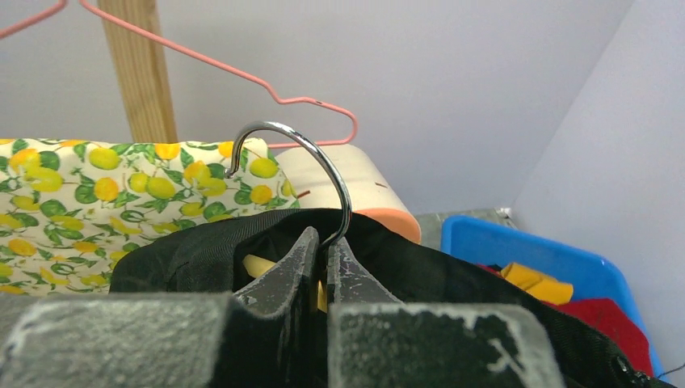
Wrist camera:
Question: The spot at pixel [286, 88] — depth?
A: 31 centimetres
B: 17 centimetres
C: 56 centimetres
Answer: C

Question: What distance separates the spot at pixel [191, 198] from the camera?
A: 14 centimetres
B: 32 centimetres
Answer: B

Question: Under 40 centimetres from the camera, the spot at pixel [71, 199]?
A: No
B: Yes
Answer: B

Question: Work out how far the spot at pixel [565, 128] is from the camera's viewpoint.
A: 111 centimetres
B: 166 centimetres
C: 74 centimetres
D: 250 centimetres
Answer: C

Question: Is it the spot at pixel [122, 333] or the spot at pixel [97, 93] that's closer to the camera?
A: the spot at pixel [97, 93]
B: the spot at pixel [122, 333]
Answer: B

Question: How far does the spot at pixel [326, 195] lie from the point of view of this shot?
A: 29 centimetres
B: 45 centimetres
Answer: B

